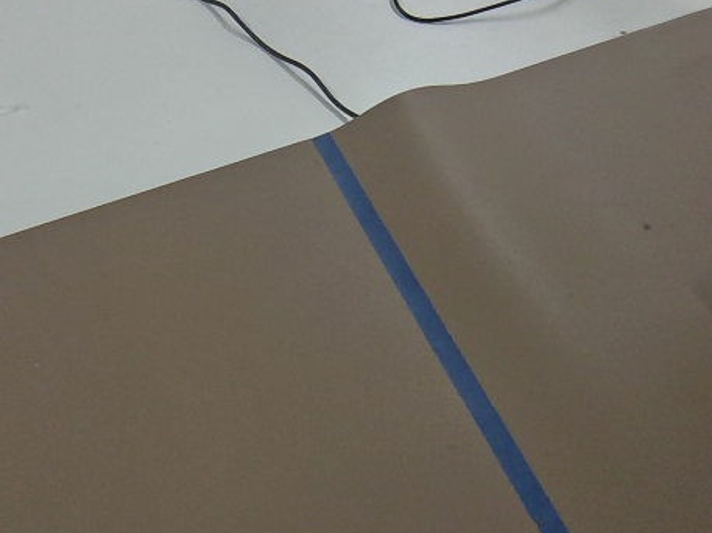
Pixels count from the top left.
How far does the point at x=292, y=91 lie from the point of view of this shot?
21.5 in
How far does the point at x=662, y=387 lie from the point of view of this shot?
12.3 in
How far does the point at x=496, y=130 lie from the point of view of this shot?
15.2 in
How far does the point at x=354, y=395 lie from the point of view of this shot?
12.0 in
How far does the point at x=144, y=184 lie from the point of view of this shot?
19.2 in
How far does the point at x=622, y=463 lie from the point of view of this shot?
11.5 in
